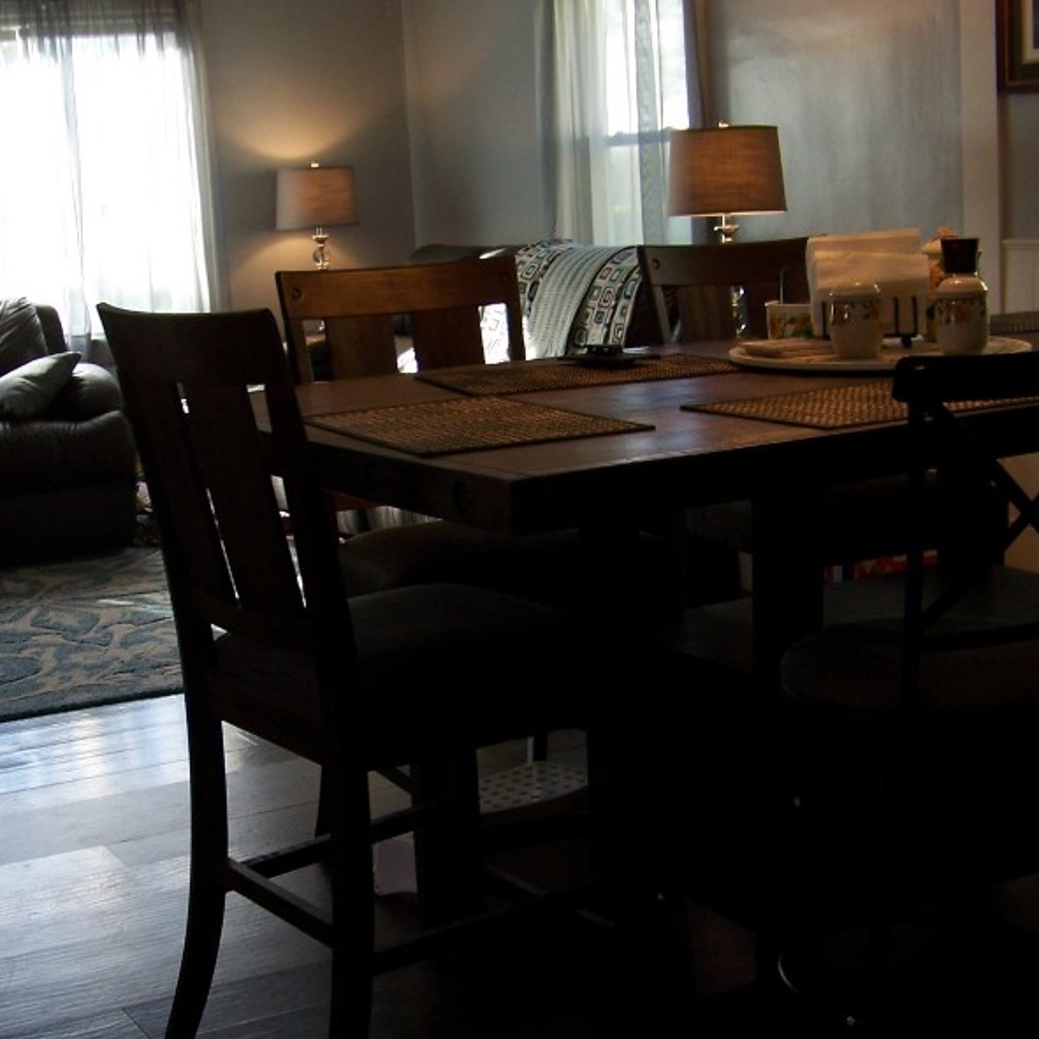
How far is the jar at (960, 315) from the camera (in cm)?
280.7
